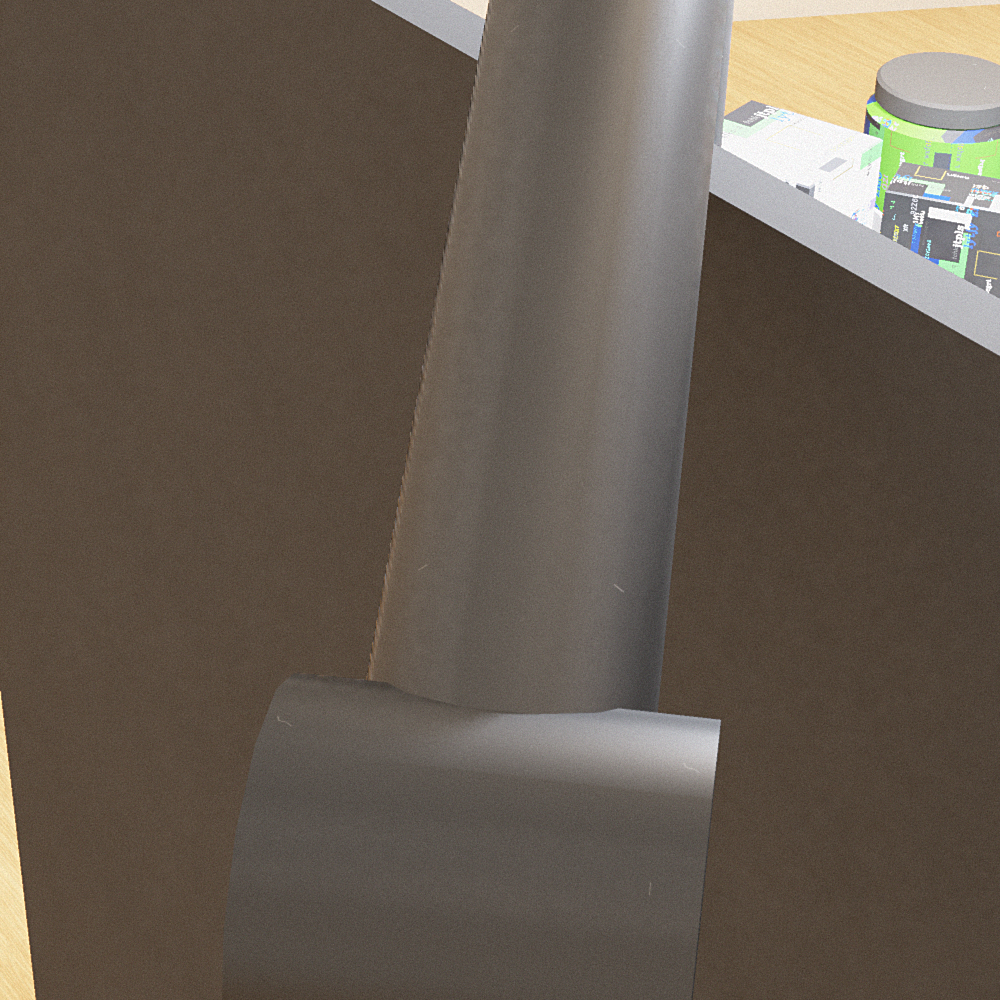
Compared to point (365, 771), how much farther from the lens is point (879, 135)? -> With point (365, 771) set to zero depth, point (879, 135) sits at 89.0 centimetres.
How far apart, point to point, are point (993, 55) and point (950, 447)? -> Point (993, 55) and point (950, 447) are 362.9 centimetres apart.
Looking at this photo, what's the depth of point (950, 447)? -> The distance from the camera to point (950, 447) is 54.0 centimetres.
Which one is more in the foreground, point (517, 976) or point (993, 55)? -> Comparing point (517, 976) and point (993, 55), the smaller distance from the camera belongs to point (517, 976).
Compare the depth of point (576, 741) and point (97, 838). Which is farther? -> Out of point (576, 741) and point (97, 838), the one further from the camera is point (97, 838).
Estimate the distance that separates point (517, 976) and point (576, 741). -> The actual distance between point (517, 976) and point (576, 741) is close to 4.4 centimetres.
